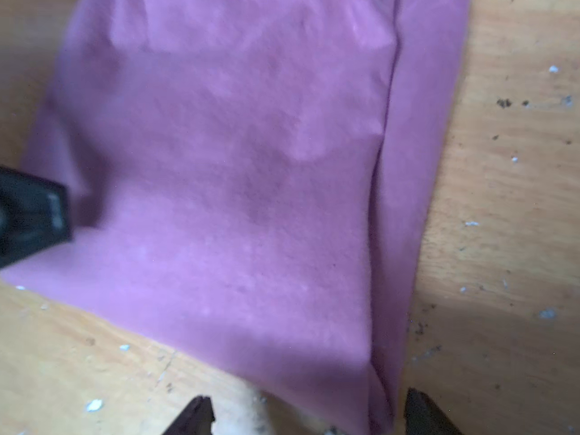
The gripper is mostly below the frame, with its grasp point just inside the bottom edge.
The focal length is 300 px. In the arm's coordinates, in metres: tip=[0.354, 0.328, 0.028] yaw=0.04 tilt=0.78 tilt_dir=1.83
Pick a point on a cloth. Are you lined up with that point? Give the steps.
Cloth: at (240, 125)
Going straight down, the gripper lands at: (305, 406)
Offset right in the picture ≈ -0.023 m
Offset up in the picture ≈ 0.097 m
Picture right, in the arm's axes = (cos(yaw), sin(yaw)) = (cos(0.04), sin(0.04)) = (0.999, 0.040)
Picture up, in the arm's axes = (-sin(yaw), cos(yaw)) = (-0.040, 0.999)
Move = offset right * picture right + offset up * picture up = -0.023 * (0.999, 0.040) + 0.097 * (-0.040, 0.999) = (-0.027, 0.096) m
New position = tip + move = (0.354, 0.328) + (-0.027, 0.096) = (0.327, 0.424) m
Distance to move = sqrt((-0.027)^2 + 0.096^2) = 0.100 m
Lined up (within 0.02 m)? 0.100 >= 0.02, so no
